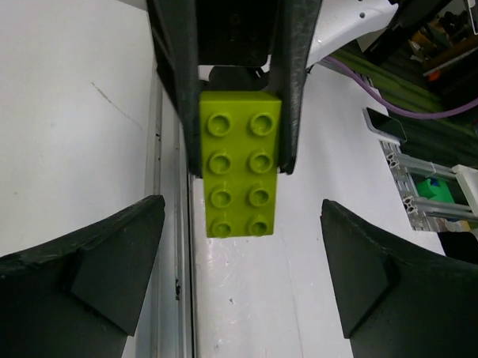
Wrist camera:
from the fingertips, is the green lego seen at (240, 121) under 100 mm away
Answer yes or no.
yes

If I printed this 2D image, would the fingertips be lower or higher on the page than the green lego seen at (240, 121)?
lower

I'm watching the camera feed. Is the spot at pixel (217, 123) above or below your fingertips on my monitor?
above

